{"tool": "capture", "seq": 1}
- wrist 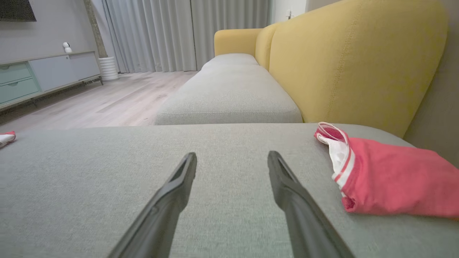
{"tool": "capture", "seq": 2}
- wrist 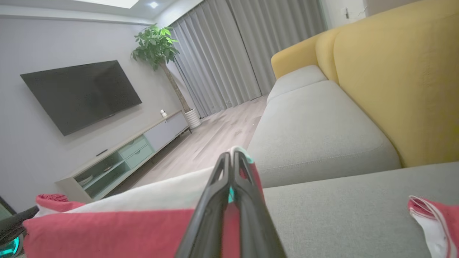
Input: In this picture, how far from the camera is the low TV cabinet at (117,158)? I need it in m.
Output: 2.16 m
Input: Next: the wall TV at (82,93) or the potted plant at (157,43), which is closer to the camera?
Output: The wall TV
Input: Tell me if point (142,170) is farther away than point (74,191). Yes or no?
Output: Yes
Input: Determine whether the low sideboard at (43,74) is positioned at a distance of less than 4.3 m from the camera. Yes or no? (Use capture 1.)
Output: Yes
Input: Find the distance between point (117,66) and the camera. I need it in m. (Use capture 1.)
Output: 3.61 m
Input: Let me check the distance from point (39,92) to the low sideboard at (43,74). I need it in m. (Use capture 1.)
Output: 0.19 m
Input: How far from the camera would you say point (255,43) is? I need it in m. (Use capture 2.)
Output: 3.39 m
